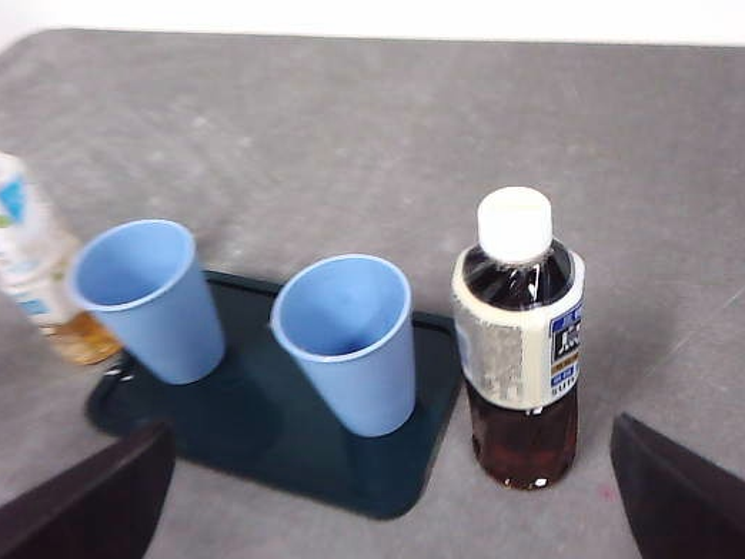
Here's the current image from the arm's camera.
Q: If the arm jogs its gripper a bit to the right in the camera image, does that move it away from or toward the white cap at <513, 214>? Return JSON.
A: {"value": "toward"}
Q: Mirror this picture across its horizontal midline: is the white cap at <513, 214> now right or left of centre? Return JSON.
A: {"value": "right"}
